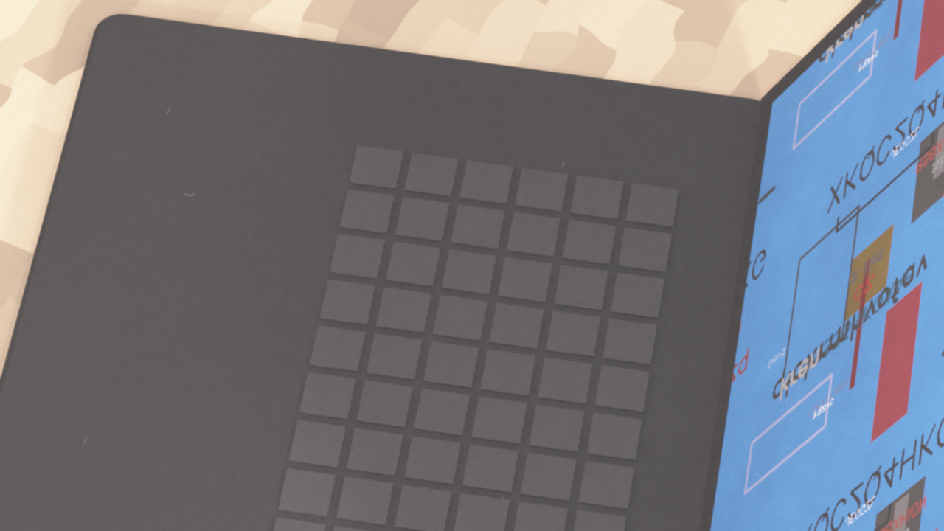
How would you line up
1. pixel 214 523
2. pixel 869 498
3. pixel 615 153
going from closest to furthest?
pixel 869 498
pixel 214 523
pixel 615 153

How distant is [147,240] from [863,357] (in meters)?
0.266

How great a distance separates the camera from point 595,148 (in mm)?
1418

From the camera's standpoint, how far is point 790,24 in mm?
1466

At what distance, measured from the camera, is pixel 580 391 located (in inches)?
53.48

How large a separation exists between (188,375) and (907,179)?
24.9 cm

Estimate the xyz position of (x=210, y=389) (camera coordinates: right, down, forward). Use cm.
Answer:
(-8.6, 4.1, 135.7)

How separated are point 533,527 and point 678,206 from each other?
13.9cm

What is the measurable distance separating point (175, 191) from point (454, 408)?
0.129m

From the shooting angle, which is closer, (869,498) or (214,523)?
(869,498)

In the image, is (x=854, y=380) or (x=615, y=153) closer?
(x=854, y=380)

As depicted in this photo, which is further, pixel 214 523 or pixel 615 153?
pixel 615 153

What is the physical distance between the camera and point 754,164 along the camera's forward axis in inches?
55.65

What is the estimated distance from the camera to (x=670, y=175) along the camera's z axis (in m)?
1.411

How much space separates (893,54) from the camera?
52.58 inches

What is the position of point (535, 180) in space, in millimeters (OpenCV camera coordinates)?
(21, -29, 1408)

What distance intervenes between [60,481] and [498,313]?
157mm

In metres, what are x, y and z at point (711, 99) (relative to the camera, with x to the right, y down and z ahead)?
(0.083, -0.057, 1.431)

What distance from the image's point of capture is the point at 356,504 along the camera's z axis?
4.368ft

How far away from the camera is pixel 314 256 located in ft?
4.557

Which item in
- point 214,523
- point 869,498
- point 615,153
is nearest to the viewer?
point 869,498

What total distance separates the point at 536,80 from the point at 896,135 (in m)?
0.171

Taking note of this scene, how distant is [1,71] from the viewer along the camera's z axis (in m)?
1.447
